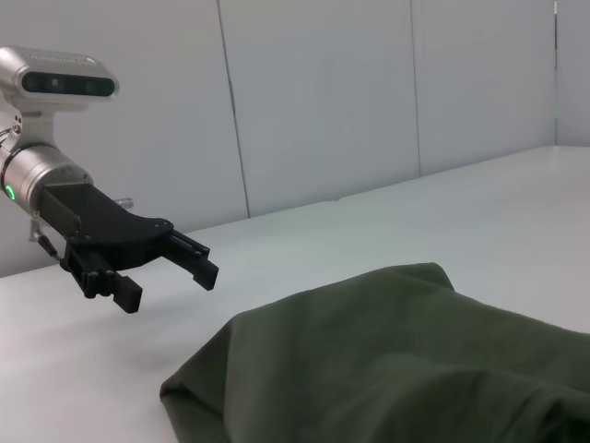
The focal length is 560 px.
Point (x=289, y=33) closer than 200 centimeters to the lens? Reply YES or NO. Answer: YES.
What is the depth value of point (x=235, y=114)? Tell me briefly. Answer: About 92.9 centimeters from the camera.
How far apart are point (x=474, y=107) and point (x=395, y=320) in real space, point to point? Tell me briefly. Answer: My estimate is 90.4 centimeters.
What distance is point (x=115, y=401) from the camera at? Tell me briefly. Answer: Looks like 41.0 centimeters.
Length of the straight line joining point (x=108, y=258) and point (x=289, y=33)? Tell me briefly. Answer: The distance is about 61.5 centimeters.
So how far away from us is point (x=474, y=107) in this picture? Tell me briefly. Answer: Looks like 117.7 centimeters.
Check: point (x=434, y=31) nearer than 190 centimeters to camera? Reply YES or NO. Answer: YES.
